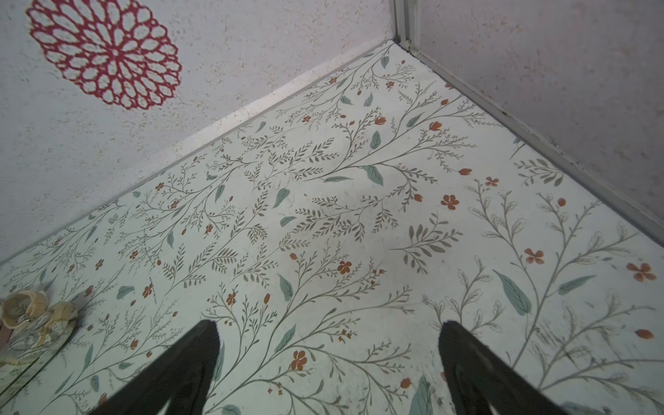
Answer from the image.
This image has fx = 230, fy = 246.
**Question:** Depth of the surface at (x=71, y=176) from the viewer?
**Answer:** Around 45.7 centimetres.

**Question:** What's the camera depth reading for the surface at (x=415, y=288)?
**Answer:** 21.4 centimetres or so.

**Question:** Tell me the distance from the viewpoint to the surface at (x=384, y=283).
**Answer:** Depth: 22.5 centimetres.

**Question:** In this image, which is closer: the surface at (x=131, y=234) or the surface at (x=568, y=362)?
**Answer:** The surface at (x=568, y=362), by the look of it.

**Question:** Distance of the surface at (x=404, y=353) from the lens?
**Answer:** Around 19.3 centimetres.

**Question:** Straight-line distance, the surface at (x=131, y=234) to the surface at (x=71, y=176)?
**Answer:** Estimated: 21.2 centimetres.

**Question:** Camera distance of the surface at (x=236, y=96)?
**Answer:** That's 46.0 centimetres.

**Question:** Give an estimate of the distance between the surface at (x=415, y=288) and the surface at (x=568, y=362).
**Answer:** Straight line: 10.6 centimetres.

